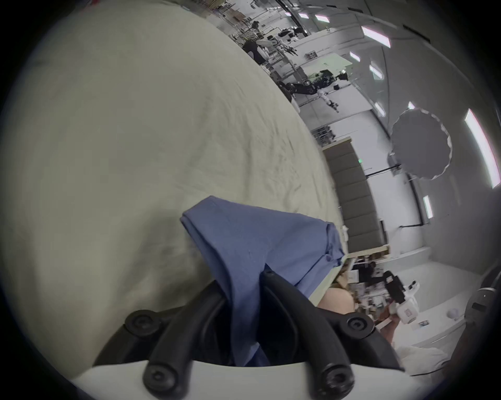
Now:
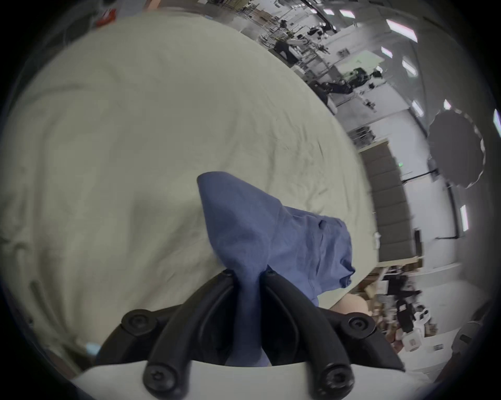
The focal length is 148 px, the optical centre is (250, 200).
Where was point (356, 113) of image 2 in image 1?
[318, 113]
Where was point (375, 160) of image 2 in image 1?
[338, 157]
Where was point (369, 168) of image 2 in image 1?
[332, 165]
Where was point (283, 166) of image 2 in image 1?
[260, 161]
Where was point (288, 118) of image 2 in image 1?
[261, 112]
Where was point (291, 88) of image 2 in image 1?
[262, 84]
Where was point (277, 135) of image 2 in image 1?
[251, 127]
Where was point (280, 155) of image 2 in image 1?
[256, 149]
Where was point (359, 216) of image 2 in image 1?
[328, 211]
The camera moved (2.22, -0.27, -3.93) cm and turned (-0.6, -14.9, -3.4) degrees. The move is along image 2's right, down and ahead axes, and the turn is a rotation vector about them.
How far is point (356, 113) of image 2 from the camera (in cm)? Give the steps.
Match in image 1: (318, 113)
Lens distortion: too large to triangulate
Depth ≈ 231.5 cm
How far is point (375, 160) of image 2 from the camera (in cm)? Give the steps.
Match in image 1: (338, 157)
Lens distortion: too large to triangulate
Depth ≈ 110.3 cm
